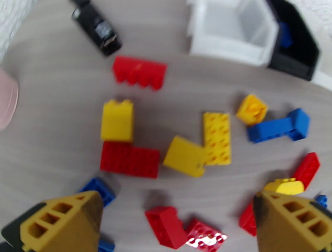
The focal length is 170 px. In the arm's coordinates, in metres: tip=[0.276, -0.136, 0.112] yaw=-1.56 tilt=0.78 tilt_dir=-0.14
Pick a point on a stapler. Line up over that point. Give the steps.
Stapler: pixel (98, 29)
Spot straight below the gripper: (161, 187)
Gap right in the image ~ -0.096 m
Gap up in the image ~ 0.190 m
Image right, in the arm's axes = (cos(yaw), sin(yaw)) = (cos(-1.56), sin(-1.56)) = (0.011, -1.000)
Image up, in the arm's axes = (-sin(yaw), cos(yaw)) = (1.000, 0.011)
Move = gap right * image right + gap up * image up = -0.096 * (0.011, -1.000) + 0.190 * (1.000, 0.011) = (0.189, 0.098) m
New position = tip + move = (0.276, -0.136) + (0.189, 0.098) = (0.465, -0.038) m
Distance to move = sqrt(0.189**2 + 0.098**2) = 0.213 m
Already lined up (within 0.02 m)? 0.213 >= 0.02, so no
